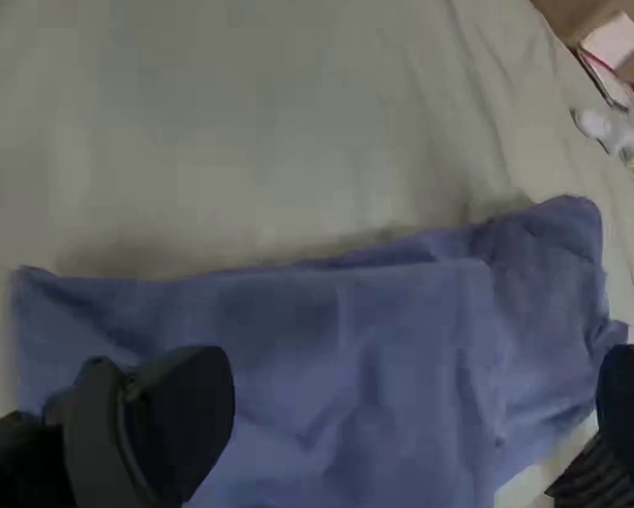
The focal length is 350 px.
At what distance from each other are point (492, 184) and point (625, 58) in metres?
0.79

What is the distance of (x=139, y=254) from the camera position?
180mm

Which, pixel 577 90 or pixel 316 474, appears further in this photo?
pixel 577 90

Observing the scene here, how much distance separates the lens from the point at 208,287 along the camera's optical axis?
0.575 feet

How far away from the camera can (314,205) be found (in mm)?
222

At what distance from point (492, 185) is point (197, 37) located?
28.1cm

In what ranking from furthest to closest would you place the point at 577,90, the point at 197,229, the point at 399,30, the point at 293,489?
1. the point at 577,90
2. the point at 399,30
3. the point at 197,229
4. the point at 293,489

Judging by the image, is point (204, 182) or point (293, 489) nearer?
point (293, 489)

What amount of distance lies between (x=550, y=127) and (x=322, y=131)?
33.7 centimetres

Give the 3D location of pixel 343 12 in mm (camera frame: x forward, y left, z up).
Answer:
(294, -14, 236)

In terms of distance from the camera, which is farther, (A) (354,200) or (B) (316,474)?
(A) (354,200)

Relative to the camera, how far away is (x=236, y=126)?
0.723 ft

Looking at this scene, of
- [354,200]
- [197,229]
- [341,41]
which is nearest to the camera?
[197,229]

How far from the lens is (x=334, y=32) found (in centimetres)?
28.0

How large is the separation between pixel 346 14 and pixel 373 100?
0.12m

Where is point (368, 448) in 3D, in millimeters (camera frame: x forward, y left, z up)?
(170, -21, -103)

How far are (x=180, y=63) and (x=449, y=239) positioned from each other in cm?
23.0

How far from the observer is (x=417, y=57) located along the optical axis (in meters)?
0.31

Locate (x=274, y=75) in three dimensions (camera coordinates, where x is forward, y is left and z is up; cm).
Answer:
(24.3, 3.8, 13.0)

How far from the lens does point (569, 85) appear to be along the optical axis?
469 mm

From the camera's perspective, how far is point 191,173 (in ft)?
0.66

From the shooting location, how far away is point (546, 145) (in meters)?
0.35

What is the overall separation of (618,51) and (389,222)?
0.85 m
